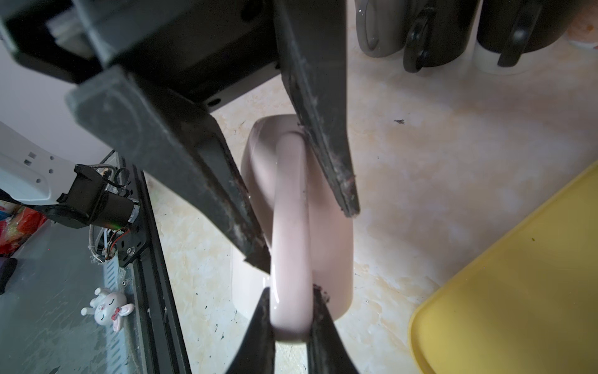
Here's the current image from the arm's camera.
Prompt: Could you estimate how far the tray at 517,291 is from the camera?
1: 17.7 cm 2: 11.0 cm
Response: 1

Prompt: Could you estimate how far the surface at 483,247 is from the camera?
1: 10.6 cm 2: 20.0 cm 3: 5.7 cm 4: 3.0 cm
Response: 2

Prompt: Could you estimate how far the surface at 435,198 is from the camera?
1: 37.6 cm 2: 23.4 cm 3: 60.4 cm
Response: 2

